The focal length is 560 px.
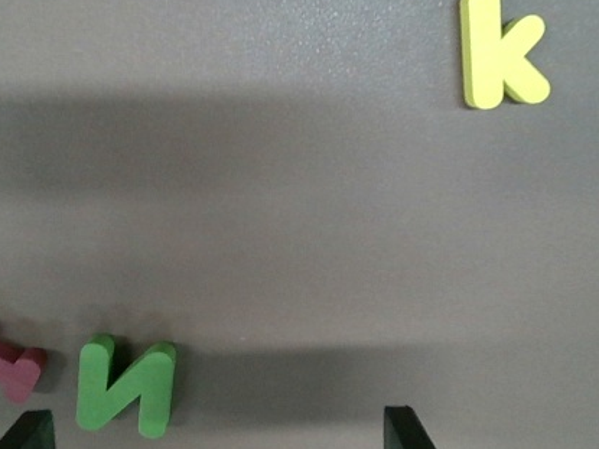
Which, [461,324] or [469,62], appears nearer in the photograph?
[469,62]

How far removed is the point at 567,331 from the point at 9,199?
0.18 m

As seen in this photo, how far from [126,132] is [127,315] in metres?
0.06

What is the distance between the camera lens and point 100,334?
0.18 metres

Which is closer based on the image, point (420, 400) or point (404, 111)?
point (404, 111)

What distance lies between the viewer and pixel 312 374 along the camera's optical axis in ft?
0.61

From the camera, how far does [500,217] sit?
17.8cm

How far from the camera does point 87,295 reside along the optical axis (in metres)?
0.17

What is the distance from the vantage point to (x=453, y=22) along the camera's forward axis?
162 mm

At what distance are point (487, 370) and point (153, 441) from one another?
115mm

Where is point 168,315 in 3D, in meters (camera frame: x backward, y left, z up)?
(-0.178, 0.042, -0.029)

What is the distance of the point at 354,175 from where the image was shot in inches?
6.73

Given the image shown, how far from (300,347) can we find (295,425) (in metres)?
0.03

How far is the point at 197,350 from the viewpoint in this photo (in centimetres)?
18.2

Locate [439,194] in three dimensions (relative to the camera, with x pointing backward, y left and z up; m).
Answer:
(-0.174, -0.043, 0.009)

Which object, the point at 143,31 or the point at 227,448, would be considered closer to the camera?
the point at 143,31

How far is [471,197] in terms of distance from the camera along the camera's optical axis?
17.6 cm

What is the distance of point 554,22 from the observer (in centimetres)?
16.4

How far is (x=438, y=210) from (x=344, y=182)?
1.20 inches

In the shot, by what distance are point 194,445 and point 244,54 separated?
131 mm

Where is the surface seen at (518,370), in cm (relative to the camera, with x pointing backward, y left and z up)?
(-19.2, -7.3, -4.9)
